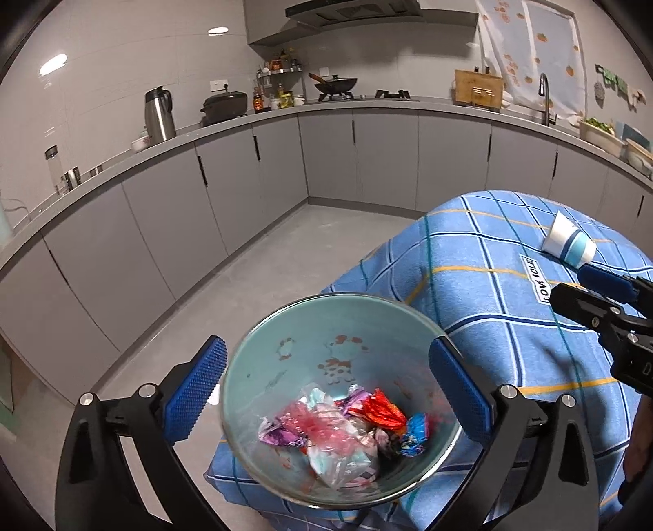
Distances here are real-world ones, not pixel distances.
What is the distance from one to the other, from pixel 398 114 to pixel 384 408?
1458mm

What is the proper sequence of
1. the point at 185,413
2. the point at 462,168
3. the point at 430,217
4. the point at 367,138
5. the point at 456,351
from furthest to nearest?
1. the point at 367,138
2. the point at 462,168
3. the point at 430,217
4. the point at 456,351
5. the point at 185,413

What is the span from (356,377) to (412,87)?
6.529 feet

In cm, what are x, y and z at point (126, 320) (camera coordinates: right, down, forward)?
(-87.5, 22.8, 82.6)

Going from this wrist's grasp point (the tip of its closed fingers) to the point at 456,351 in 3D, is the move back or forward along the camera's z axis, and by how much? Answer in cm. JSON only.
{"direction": "back", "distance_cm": 3.9}

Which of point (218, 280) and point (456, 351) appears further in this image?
point (218, 280)

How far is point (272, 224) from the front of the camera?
1628 millimetres

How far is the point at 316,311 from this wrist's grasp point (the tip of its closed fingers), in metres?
0.161

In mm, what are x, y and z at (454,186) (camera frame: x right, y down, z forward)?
(761, -491, 1317)

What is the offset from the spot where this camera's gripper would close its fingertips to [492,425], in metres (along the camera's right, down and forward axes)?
(0.052, 0.014, -0.076)

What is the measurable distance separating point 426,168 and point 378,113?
0.432m

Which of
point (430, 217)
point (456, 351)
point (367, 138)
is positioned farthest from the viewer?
point (367, 138)

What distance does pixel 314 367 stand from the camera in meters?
0.337

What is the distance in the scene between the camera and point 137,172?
0.734m

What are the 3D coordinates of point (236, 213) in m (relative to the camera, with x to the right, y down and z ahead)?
(-0.501, -0.301, 1.302)

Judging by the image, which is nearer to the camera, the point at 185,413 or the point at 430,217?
the point at 185,413

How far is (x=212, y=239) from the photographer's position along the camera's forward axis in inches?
47.43

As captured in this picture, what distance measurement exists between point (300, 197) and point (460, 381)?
1.841 metres

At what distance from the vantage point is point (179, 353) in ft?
3.026

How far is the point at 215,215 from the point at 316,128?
0.901m

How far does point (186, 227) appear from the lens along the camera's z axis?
103.5cm

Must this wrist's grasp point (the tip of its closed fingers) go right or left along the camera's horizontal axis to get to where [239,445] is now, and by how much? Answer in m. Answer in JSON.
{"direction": "left", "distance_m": 0.070}

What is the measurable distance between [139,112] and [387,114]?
1511 millimetres

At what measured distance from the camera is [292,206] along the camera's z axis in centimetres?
176.0

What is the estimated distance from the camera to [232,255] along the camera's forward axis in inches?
54.54

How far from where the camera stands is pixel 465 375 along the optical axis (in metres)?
0.077
